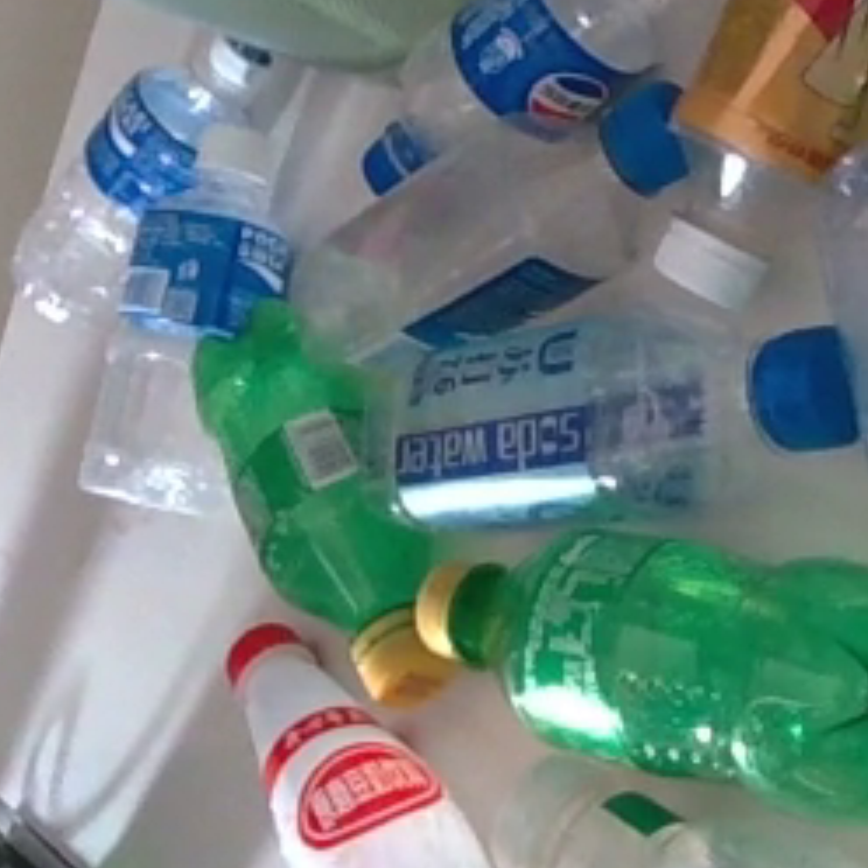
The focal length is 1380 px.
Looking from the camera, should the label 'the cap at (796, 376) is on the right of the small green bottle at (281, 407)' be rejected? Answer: no
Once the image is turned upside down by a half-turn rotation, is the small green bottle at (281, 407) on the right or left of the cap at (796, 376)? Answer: right
